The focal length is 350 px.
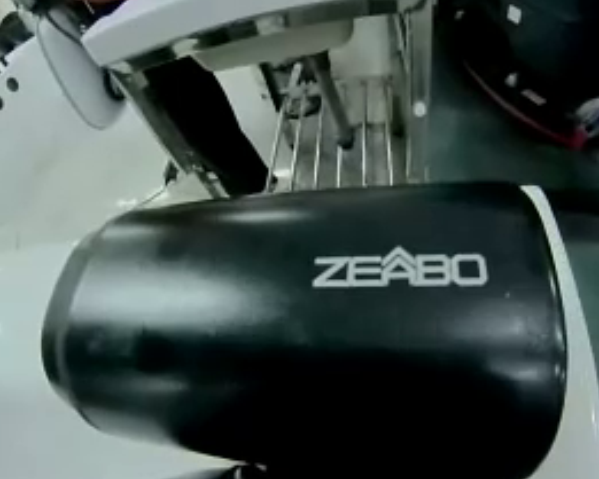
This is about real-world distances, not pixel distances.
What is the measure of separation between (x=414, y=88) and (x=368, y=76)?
80.3 centimetres

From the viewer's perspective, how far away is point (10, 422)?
15.3 cm

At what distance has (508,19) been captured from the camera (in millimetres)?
693

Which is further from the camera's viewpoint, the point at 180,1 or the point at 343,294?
the point at 180,1

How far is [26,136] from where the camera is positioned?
184.1 cm

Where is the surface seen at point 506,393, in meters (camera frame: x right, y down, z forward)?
(0.040, 0.029, 0.056)

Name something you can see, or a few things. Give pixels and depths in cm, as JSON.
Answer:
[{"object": "black hair dryer", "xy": [313, 333], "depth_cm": 6.8}]

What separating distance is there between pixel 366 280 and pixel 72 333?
0.257ft

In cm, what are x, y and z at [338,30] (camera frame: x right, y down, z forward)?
(5.3, -30.8, 48.4)

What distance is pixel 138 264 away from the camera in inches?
3.45

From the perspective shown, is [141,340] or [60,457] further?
[60,457]

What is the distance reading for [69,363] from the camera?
82 millimetres

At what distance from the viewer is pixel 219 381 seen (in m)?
0.072

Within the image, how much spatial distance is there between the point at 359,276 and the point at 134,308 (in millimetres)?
56

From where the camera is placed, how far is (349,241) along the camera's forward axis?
0.076 metres

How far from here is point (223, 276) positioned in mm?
79

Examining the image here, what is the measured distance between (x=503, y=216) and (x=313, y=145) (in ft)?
3.947

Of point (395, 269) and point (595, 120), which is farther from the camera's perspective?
point (595, 120)
